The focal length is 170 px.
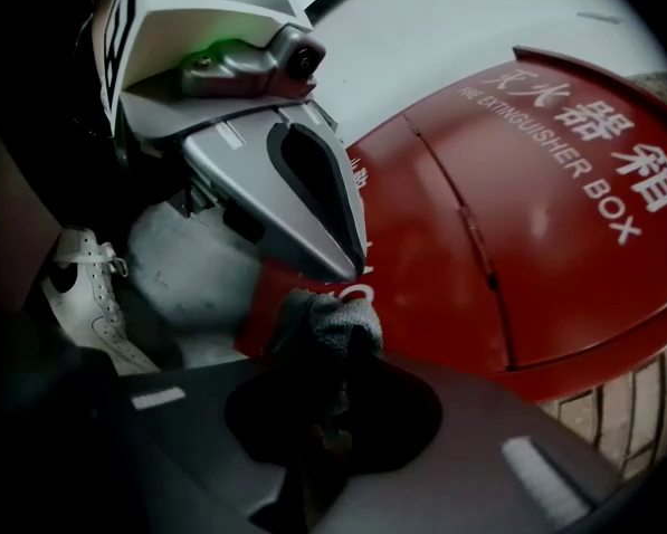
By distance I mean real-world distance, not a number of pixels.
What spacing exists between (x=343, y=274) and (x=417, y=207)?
80mm

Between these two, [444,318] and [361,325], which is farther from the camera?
[361,325]

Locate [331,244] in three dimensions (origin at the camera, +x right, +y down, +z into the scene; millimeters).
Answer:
(-1, -11, 78)

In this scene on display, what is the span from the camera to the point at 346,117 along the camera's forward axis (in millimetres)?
423

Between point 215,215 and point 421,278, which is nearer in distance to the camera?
point 421,278

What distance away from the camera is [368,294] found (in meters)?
0.115

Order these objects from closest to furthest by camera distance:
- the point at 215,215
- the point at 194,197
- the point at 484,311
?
1. the point at 484,311
2. the point at 194,197
3. the point at 215,215

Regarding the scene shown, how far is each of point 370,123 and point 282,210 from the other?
490mm

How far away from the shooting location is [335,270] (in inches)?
3.14

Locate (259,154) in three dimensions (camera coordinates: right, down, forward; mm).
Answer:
(-28, -42, 54)

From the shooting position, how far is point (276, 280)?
0.232 meters

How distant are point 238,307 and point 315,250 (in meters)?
0.282

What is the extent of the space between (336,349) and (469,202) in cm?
12.1

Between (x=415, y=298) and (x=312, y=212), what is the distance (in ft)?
0.236

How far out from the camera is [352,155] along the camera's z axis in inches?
9.02

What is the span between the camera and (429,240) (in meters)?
0.096

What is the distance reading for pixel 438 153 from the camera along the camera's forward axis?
113 millimetres

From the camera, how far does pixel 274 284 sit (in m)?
0.232

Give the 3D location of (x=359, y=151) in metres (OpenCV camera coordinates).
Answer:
(0.037, -0.172, 0.220)

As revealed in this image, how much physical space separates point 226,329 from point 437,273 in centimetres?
32.1

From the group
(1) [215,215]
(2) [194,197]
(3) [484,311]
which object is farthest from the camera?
(1) [215,215]

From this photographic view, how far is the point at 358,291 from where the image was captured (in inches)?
4.82
